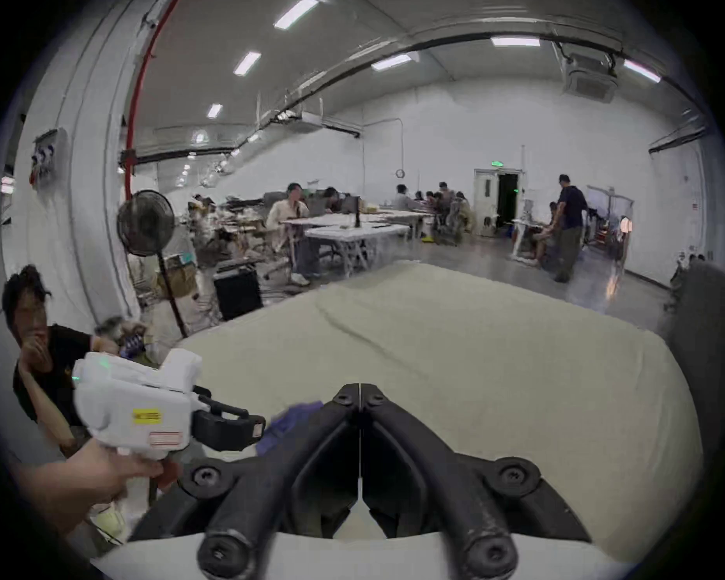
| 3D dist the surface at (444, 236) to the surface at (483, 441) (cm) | 476 |
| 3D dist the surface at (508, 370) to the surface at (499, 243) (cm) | 574 |
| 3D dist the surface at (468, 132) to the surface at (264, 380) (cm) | 782 |
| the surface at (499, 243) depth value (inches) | 199 |
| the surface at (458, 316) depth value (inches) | 32 |
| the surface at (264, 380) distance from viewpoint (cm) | 52 |
